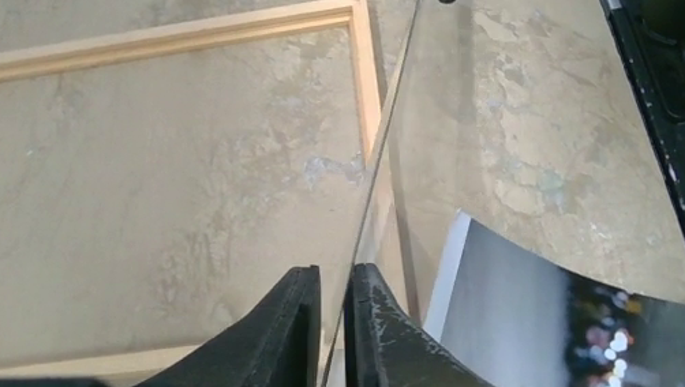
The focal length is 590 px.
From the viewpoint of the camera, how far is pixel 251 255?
48.4cm

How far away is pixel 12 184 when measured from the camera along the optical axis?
21.78 inches

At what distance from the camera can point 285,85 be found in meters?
0.556

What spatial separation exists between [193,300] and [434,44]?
1.039 feet

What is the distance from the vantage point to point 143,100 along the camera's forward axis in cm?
57.4

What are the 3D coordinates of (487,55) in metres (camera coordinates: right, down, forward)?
(0.135, -0.129, 0.536)

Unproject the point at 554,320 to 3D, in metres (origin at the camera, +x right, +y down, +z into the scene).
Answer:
(0.151, 0.090, 0.412)

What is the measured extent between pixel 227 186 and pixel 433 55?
0.738 feet

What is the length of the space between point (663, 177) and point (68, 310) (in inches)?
19.47

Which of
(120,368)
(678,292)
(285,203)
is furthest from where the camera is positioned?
(285,203)

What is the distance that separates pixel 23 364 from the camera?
1.555 ft

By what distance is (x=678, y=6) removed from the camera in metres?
0.462

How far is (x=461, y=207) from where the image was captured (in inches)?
18.65

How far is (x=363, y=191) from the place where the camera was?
493 millimetres

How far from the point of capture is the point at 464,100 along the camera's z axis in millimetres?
518

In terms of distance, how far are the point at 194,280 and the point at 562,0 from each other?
42.5 centimetres

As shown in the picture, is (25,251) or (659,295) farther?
(25,251)

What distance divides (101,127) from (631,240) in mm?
480

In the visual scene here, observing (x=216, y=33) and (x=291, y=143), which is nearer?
(x=291, y=143)

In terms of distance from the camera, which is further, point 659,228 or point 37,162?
point 37,162

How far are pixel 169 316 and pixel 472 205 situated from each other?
0.258m

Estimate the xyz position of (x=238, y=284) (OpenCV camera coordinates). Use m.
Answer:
(-0.083, 0.072, 0.475)

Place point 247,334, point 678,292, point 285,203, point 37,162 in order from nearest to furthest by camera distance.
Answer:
1. point 247,334
2. point 678,292
3. point 285,203
4. point 37,162
